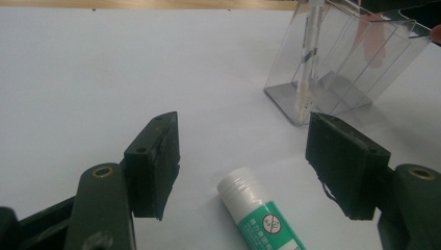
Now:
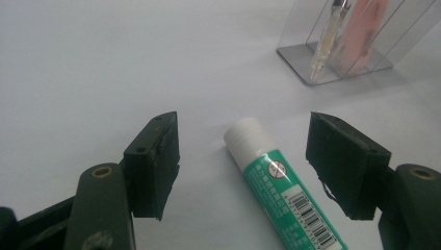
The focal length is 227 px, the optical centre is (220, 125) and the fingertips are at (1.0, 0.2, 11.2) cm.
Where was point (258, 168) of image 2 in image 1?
[253, 222]
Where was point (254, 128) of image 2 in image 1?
[248, 180]
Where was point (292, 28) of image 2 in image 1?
[279, 67]
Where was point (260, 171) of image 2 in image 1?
[255, 226]
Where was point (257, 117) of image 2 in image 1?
[249, 164]
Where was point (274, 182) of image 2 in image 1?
[270, 237]
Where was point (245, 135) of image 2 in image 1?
[239, 187]
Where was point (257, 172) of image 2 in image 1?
[252, 227]
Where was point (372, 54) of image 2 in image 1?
[354, 92]
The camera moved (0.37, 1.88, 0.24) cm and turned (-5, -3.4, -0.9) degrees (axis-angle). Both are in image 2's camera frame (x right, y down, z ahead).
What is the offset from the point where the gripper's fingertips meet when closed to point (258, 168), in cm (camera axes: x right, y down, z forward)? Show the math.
Match in image 1: (253, 222)
Lens distortion: small
Corrected for the turn = (253, 222) rotated by (5, 3.4, 0.9) degrees = (264, 201)
Disparity in y = 201 - 168 = 33 px
Pixels from centre = 201 - 125 = 76 px
Depth = (focal length · move down - pixels from centre · move ahead) / disparity = (227 · 1.88 - 76 · 0.24) / 33 = (426.76 - 18.24) / 33 = 408.52 / 33 = 12.4 cm
Right of the camera = (x - centre x) · depth / focal length = (258 - 220) · 12.4 / 227 = 2.1 cm
Down from the camera = (y - centre y) · depth / focal length = (168 - 125) · 12.4 / 227 = 2.3 cm
From the fingertips = (right, down, depth) - fingertips = (2.1, 2.3, 12.4) - (1.0, 0.2, 11.2) = (1.1, 2.1, 1.2) cm
Is that point where the fingertips would close? no
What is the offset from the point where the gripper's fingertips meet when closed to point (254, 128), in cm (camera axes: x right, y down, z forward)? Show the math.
Match in image 1: (248, 180)
Lens distortion: small
Corrected for the turn = (248, 180) rotated by (5, 3.4, 0.9) degrees = (260, 160)
Disparity in y = 160 - 128 = 32 px
Pixels from centre = 160 - 125 = 35 px
Depth = (focal length · move down - pixels from centre · move ahead) / disparity = (227 · 1.88 - 35 · 0.24) / 32 = (426.76 - 8.4) / 32 = 418.36 / 32 = 13.1 cm
Right of the camera = (x - centre x) · depth / focal length = (254 - 220) · 13.1 / 227 = 2.0 cm
Down from the camera = (y - centre y) · depth / focal length = (128 - 125) · 13.1 / 227 = 0.2 cm
From the fingertips = (right, down, depth) - fingertips = (2.0, 0.2, 13.1) - (1.0, 0.2, 11.2) = (1.0, 0.0, 1.9) cm
Is that point where the fingertips would close? no
